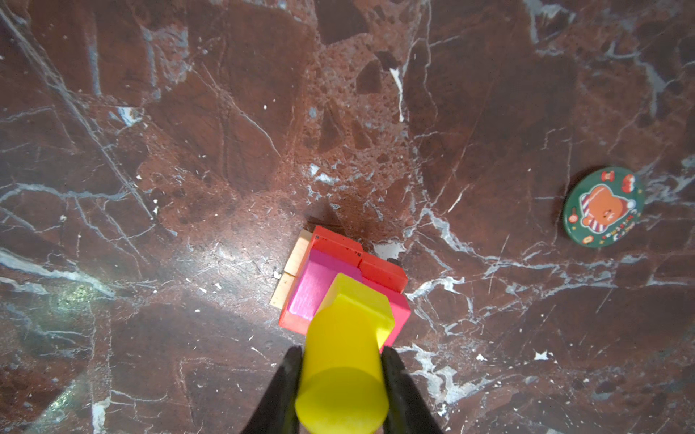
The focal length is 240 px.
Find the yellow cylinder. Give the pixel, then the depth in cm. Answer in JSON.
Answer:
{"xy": [342, 375], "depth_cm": 7.5}

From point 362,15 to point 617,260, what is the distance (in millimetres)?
230

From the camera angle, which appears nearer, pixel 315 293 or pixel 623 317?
pixel 315 293

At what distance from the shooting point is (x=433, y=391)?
0.672 feet

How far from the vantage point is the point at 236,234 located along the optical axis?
0.162m

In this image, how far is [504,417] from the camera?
216 millimetres

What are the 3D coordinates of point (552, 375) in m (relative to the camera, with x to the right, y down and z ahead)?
(0.179, 0.122, 0.204)

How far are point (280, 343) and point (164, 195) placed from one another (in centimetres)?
12.6

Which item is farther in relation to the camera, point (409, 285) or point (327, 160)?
point (409, 285)

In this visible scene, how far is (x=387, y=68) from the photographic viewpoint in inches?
5.38

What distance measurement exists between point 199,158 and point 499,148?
183mm

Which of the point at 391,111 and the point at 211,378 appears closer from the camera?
the point at 391,111

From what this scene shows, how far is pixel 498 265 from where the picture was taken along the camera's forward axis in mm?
173

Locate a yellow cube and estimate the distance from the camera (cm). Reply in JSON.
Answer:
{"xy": [370, 306], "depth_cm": 10.5}

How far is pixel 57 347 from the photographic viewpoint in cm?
18.3

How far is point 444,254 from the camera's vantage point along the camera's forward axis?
0.170 meters

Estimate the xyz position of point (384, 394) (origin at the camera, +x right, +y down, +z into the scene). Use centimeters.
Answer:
(1.4, 5.0, 7.5)

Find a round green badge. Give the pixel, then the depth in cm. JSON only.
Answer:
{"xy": [602, 206], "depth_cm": 15.4}

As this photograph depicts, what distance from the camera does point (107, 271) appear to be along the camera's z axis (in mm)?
167

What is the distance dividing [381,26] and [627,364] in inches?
12.16
